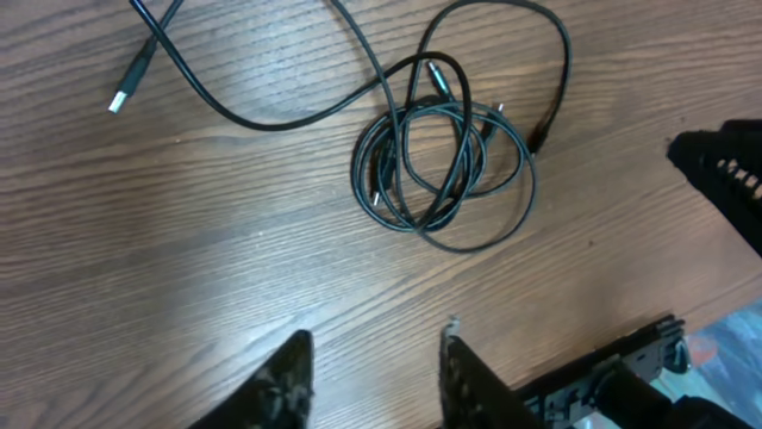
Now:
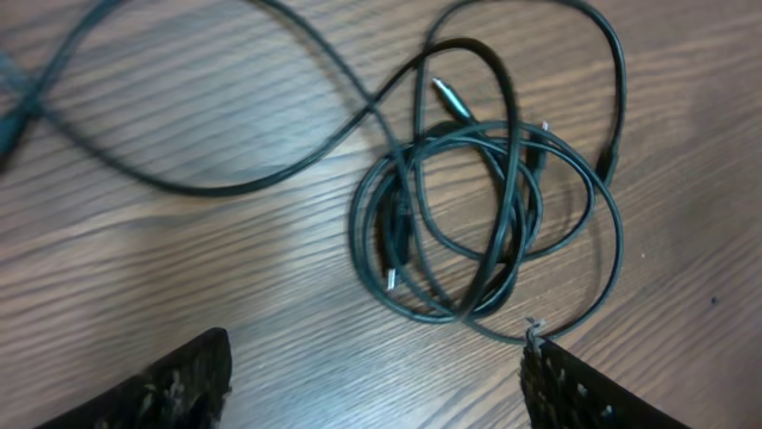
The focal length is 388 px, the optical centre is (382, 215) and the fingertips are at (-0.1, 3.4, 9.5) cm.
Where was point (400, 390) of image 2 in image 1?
[369, 270]
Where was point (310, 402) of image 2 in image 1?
[311, 269]
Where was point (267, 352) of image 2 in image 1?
[288, 234]
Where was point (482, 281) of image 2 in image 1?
[435, 209]
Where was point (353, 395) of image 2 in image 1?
[338, 268]
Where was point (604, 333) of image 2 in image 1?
[510, 253]
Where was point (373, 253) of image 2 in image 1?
[366, 179]
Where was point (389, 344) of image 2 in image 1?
[367, 240]
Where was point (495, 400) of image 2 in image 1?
[430, 285]
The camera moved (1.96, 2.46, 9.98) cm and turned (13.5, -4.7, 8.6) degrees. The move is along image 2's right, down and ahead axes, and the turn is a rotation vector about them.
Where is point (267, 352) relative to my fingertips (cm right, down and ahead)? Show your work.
In image 1: (288, 234)
Lens distortion: small
Without the rotation = (288, 234) rotated by (-13.5, 4.7, -8.6) degrees = (329, 339)
Parallax in x = 329 - 267 = 62 px
Pixels from centre = 329 - 382 = -53 px
Depth = (focal length * move right - pixels from centre * move ahead) / parallax = (388 * 1.96 - (-53) * 9.98) / 62 = (760.48 - (-528.94)) / 62 = 1289.42 / 62 = 20.8 cm
Right of the camera = (x - centre x) * depth / focal length = (267 - 382) * 20.8 / 388 = -6.2 cm
Down from the camera = (y - centre y) * depth / focal length = (352 - 215) * 20.8 / 388 = 7.3 cm
From the fingertips = (right, down, depth) - fingertips = (-6.2, 7.3, 20.8) - (-0.1, 3.4, 9.5) = (-6.1, 3.9, 11.3) cm
Between the fingers? no
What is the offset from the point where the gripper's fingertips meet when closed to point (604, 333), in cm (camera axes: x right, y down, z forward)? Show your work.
In image 1: (510, 253)
Lens distortion: small
Without the rotation = (510, 253) rotated by (-13.5, 4.7, -8.6) degrees = (565, 328)
Parallax in x = 565 - 604 = -39 px
Pixels from centre = 565 - 382 = 183 px
Depth = (focal length * move right - pixels from centre * move ahead) / parallax = (388 * 1.96 - 183 * 9.98) / (-39) = (760.48 - 1826.34) / (-39) = -1065.86 / (-39) = 27.3 cm
Right of the camera ~ 15.8 cm
Down from the camera ~ 8.4 cm
From the fingertips = (right, down, depth) - fingertips = (15.8, 8.4, 27.3) - (-0.1, 3.4, 9.5) = (15.9, 5.0, 17.8) cm
Between the fingers? no
